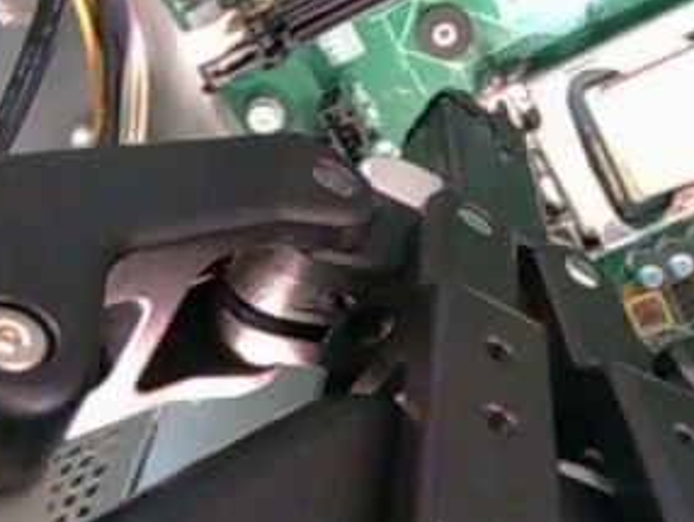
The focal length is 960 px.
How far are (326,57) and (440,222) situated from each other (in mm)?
99

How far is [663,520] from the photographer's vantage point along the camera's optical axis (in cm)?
8.1

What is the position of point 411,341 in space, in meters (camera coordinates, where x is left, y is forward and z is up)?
(-0.006, 0.094, -0.008)

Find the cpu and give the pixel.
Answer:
(678,108)

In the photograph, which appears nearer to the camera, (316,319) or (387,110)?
(316,319)

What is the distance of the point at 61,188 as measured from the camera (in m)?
0.092

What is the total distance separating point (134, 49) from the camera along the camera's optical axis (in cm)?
20.7

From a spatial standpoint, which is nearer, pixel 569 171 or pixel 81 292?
pixel 81 292

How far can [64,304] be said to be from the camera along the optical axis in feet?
0.262

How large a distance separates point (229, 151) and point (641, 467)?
5.6cm

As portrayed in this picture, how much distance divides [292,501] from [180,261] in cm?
3.2

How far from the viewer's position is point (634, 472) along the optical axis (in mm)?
88

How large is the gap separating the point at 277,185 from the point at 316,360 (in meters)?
0.021

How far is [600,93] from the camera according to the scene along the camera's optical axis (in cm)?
20.0

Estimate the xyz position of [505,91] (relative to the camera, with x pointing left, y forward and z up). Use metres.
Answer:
(-0.034, 0.205, 0.037)

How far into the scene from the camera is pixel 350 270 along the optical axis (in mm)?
112

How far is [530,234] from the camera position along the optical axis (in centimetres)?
13.5

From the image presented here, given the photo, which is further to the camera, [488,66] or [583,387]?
[488,66]
